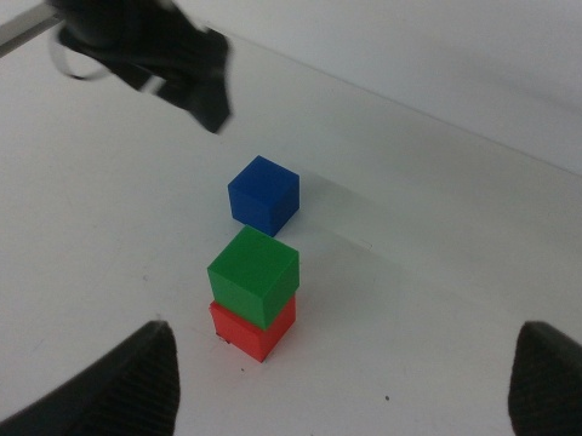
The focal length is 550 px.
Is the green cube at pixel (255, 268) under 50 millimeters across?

No.

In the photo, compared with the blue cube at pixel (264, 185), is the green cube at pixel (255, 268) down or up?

Down.

